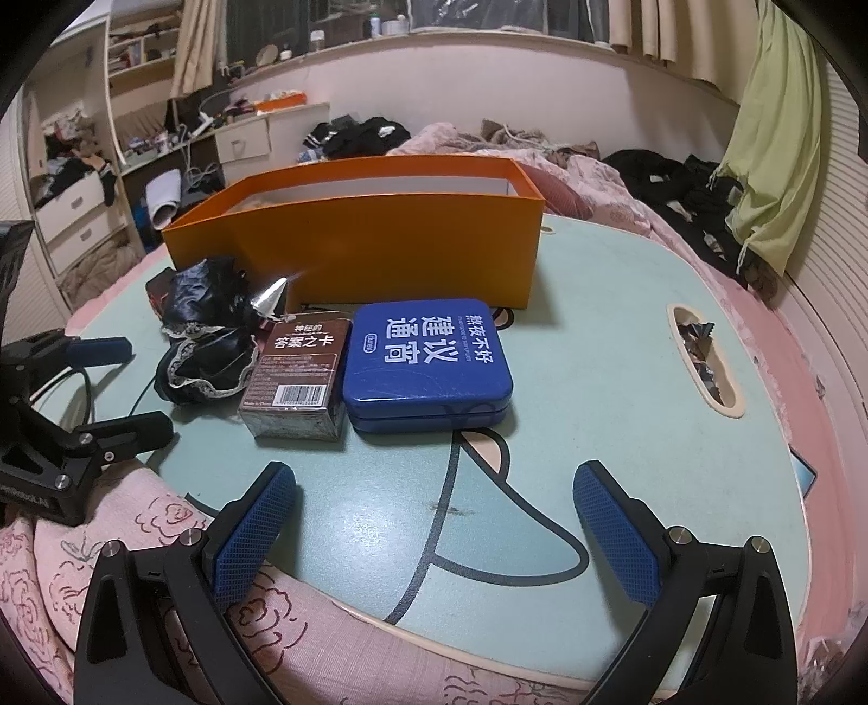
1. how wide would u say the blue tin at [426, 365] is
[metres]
0.063
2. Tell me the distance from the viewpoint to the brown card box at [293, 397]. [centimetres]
11.9
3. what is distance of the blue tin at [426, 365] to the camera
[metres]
0.128
